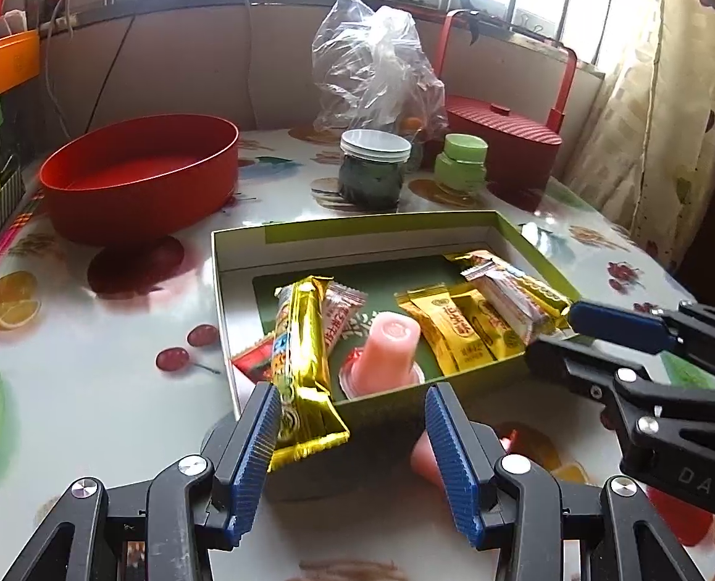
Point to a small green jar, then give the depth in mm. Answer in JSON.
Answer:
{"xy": [461, 162], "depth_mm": 403}

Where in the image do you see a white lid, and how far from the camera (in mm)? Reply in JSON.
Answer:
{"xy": [376, 143], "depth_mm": 355}

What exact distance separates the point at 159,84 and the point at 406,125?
390 millimetres

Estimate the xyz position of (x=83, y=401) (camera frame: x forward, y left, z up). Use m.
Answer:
(0.169, 0.157, -0.063)

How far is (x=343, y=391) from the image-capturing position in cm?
20.4

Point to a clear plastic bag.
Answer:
[378,66]

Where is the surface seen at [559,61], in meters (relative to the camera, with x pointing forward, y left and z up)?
(0.623, -0.436, 0.493)

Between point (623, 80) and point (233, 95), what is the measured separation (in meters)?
0.810

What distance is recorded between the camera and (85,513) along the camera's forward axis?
53mm

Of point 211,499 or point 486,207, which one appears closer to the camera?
point 211,499

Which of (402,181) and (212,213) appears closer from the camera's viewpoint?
(212,213)

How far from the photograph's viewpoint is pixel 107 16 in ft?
1.226

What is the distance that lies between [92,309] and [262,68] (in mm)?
468

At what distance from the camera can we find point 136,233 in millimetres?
277

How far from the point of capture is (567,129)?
0.727 metres

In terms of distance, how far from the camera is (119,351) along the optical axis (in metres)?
0.201

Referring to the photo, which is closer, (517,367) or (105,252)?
(517,367)

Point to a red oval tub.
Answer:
(143,178)

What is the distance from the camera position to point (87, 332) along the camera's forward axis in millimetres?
206

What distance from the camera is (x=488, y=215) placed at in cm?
32.6

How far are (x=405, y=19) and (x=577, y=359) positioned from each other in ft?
1.464

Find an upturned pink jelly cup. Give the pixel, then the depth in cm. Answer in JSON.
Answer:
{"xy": [384, 354], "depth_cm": 18.5}

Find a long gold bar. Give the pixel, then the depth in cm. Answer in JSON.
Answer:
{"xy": [301, 363], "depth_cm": 15.0}
